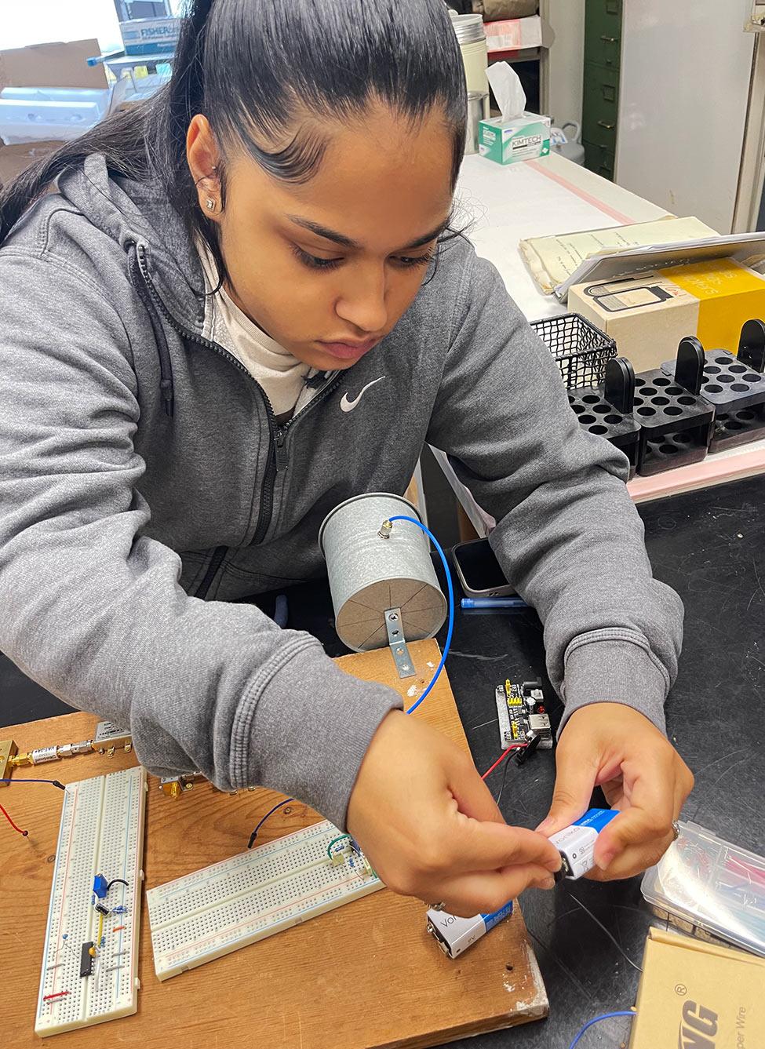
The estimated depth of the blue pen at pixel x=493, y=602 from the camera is 91.3 centimetres.
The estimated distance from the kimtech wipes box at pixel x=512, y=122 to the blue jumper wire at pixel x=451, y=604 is 127.6 centimetres.
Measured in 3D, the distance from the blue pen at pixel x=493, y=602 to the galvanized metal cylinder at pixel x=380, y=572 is 14.0 centimetres.
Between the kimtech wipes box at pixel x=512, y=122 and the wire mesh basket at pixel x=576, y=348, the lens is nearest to the wire mesh basket.
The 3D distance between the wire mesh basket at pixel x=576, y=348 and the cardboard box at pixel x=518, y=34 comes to 143.8 centimetres.
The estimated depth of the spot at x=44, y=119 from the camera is 161.9 centimetres.
